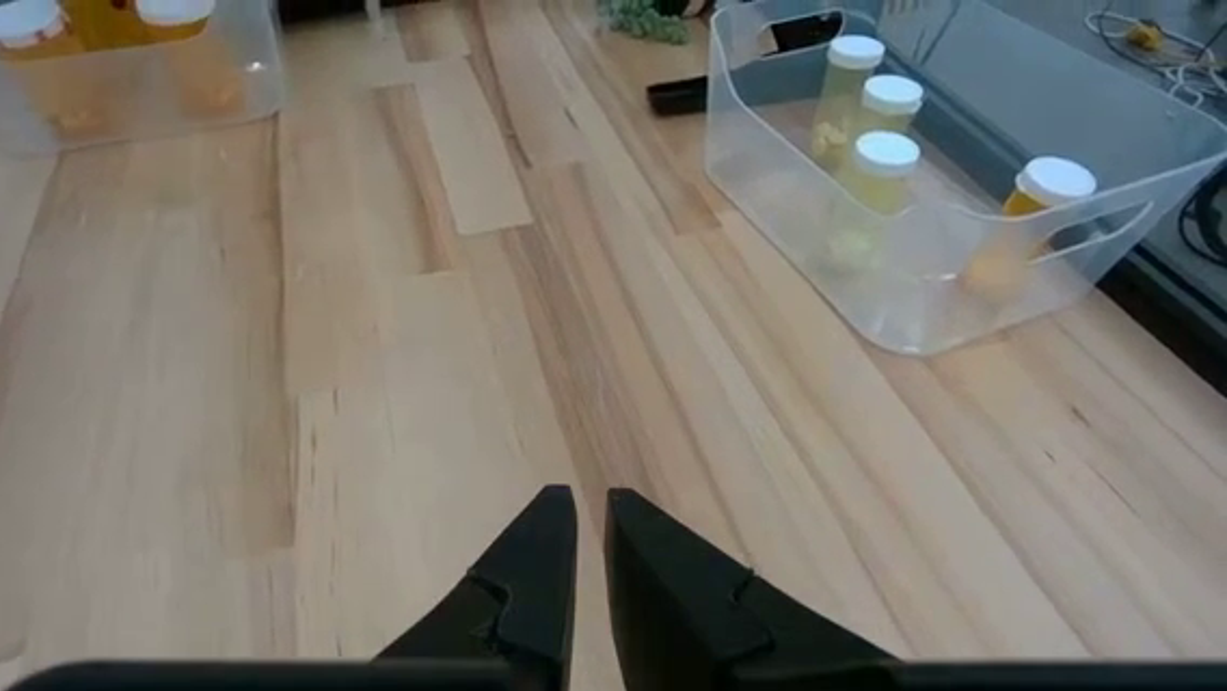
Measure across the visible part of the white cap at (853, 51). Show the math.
True size ≈ 2.8 cm
Endpoints: (828, 51), (884, 51)
Size in the image = 884 - 828 = 56 px
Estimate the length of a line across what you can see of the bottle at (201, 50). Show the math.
True size ≈ 3.6 cm
Endpoints: (168, 63), (225, 42)
Size in the image = sqrt((225 - 168)^2 + (63 - 42)^2) = 61 px
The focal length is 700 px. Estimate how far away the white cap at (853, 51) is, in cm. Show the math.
Distance = focal length * true size / size in the image = 700 * 2.8 / 56 = 35.0 cm
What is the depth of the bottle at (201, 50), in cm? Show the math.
Distance = focal length * true size / size in the image = 700 * 3.6 / 61 = 41.3 cm
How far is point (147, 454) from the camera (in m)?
0.290
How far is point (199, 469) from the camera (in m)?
0.284
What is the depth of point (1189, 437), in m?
0.281
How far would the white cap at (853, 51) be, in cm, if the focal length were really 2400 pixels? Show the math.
Distance = focal length * true size / size in the image = 2400 * 2.8 / 56 = 120.0 cm
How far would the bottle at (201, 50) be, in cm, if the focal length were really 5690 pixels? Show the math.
Distance = focal length * true size / size in the image = 5690 * 3.6 / 61 = 335.8 cm
